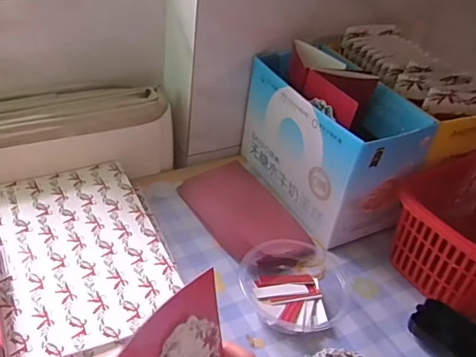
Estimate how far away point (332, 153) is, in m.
0.570
